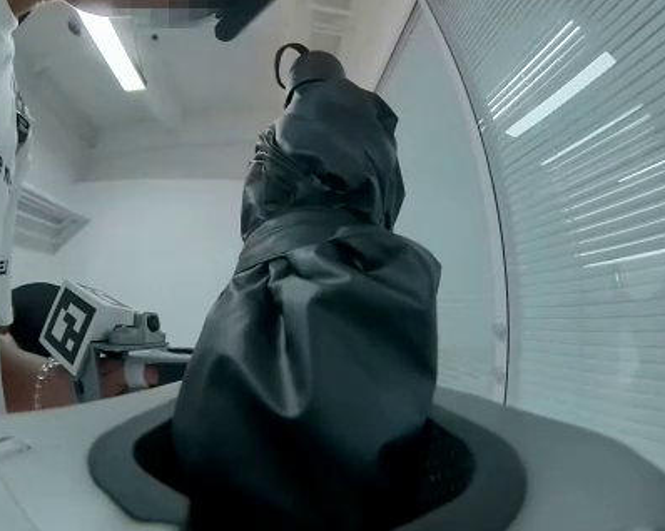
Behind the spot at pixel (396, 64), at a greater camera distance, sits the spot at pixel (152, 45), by 54.0 cm.
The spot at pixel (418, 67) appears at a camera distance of 81.2 cm.
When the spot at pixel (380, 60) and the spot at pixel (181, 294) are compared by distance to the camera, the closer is the spot at pixel (380, 60).
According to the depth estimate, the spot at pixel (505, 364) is 47.4 cm from the camera.
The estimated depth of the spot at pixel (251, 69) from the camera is 208.4 cm.
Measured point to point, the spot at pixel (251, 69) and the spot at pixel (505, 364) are 297.5 cm apart.
